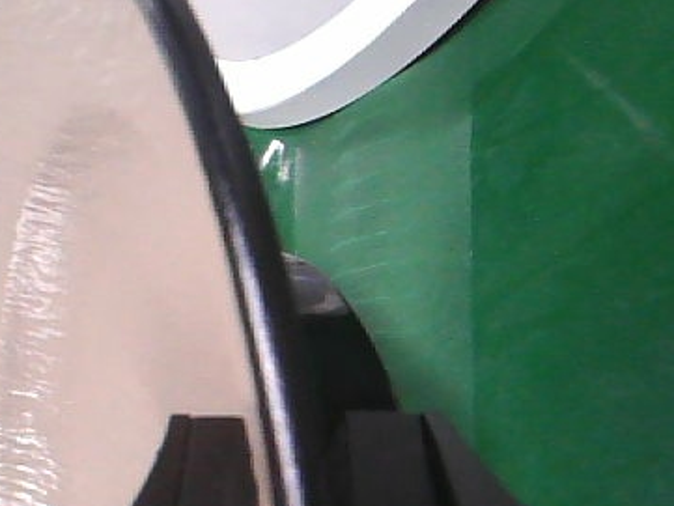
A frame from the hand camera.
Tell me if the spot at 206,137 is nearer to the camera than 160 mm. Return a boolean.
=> True
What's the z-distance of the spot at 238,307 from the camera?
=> Roughly 108 mm.
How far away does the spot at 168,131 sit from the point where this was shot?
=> Roughly 160 mm.
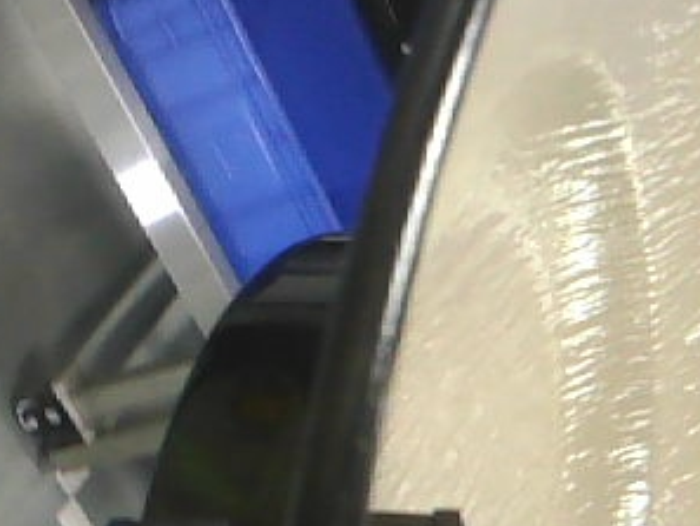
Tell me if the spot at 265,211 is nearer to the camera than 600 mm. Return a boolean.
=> False
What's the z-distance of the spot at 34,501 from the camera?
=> Roughly 1520 mm.
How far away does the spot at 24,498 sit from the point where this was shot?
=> Roughly 1503 mm.
